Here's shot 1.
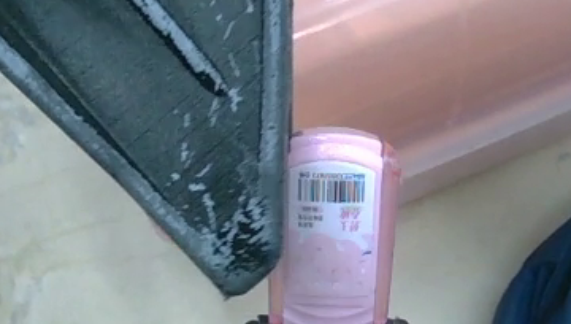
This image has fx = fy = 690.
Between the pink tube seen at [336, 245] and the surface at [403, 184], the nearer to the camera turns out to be the pink tube seen at [336, 245].
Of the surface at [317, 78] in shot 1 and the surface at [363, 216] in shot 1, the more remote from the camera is the surface at [317, 78] in shot 1.
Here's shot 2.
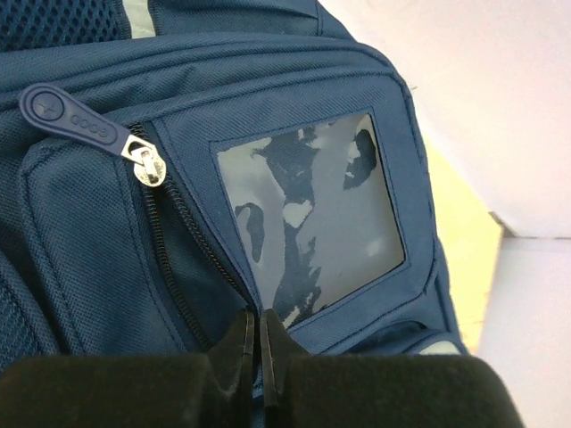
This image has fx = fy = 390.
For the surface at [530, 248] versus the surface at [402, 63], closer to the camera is the surface at [402, 63].
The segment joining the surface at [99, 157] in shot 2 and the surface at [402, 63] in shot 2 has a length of 0.245 m.
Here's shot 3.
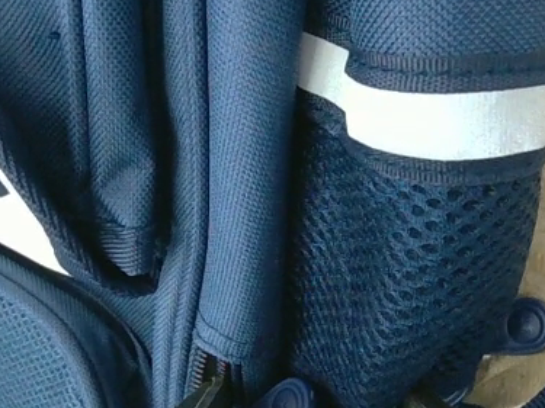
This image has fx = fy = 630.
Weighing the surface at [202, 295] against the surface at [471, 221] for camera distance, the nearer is the surface at [471, 221].
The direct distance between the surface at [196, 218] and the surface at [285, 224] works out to 0.018 m.
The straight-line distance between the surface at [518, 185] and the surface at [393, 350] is 0.037 m.
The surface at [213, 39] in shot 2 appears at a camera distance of 0.138 m.
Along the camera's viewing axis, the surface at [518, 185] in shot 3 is 0.102 m out.
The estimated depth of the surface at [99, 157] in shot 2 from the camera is 0.114 m.
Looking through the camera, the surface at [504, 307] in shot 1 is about 0.375 m away.
